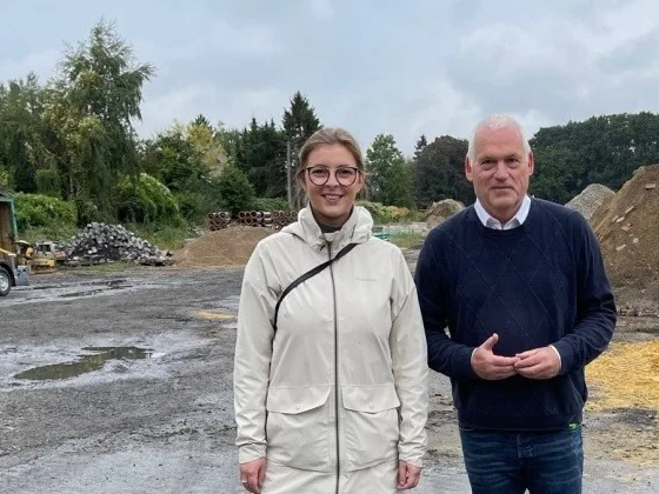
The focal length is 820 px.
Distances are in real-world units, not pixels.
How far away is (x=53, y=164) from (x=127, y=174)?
139 inches

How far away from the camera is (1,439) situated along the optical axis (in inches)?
255

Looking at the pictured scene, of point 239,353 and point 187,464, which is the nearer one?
point 239,353

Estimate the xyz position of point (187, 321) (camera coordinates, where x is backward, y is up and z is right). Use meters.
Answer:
(-13.41, -1.22, -2.31)

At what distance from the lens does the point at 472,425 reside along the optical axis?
2694 mm

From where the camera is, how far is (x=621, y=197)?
1529cm

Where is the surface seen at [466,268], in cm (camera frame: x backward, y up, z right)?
(-266, -7, 44)

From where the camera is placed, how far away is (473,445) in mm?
2712

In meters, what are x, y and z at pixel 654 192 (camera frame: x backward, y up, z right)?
(-14.59, 0.97, 5.79)

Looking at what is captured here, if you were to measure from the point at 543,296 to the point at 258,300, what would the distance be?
90 centimetres

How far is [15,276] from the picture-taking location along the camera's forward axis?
19240 mm

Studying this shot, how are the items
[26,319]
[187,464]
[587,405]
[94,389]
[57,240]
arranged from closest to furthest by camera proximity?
[187,464] → [587,405] → [94,389] → [26,319] → [57,240]

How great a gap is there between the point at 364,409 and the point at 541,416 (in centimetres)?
57

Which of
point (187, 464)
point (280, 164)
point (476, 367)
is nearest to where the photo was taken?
point (476, 367)

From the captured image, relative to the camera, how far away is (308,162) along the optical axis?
263 centimetres

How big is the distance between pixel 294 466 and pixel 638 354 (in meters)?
7.44

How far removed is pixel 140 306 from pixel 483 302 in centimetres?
1371

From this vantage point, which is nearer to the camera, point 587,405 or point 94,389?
point 587,405

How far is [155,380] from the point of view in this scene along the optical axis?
873 centimetres

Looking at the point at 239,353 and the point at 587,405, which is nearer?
the point at 239,353

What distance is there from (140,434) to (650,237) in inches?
411

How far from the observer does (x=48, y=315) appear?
571 inches

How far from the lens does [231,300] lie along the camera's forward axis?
1629 cm
